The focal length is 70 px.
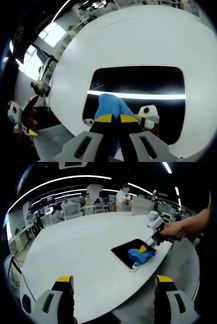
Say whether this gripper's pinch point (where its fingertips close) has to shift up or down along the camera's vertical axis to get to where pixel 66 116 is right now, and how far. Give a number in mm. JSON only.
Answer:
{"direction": "down", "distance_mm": 73}

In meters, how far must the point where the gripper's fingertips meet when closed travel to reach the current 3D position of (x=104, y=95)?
0.040

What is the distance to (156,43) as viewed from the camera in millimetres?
154

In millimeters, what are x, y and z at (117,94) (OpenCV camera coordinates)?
(12, 25, 151)

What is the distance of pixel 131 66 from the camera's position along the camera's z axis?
16.2 centimetres

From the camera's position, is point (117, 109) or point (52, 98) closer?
point (117, 109)

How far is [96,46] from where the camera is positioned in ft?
0.926

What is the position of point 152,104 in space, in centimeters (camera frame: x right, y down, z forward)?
(7.4, 4.0, 11.1)

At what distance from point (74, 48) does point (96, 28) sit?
0.768 feet

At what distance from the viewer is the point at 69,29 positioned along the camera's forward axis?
282.3 centimetres

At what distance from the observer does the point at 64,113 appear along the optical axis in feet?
0.721

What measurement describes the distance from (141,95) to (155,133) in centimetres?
8.3

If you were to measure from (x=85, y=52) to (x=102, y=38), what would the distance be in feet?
0.355

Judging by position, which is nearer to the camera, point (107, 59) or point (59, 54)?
point (107, 59)

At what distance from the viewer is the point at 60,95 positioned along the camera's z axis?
0.279m

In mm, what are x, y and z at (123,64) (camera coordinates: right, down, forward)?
(28, -47, 179)

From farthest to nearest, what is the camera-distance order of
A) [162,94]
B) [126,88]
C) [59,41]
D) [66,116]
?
[59,41]
[66,116]
[126,88]
[162,94]

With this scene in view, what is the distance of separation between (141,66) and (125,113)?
109mm

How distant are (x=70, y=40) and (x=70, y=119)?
5.150 metres

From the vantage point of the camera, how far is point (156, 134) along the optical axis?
84 mm

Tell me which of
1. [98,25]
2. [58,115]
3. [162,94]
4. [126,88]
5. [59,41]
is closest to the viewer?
[162,94]

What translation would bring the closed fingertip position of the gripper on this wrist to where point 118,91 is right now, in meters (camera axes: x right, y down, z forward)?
(0.002, -0.036, 0.025)

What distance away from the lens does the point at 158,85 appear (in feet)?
0.389

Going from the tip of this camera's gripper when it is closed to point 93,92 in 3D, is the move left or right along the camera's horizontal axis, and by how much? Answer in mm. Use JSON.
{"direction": "left", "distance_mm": 62}

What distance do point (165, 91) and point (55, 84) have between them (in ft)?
1.849

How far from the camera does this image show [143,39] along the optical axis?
0.181 m
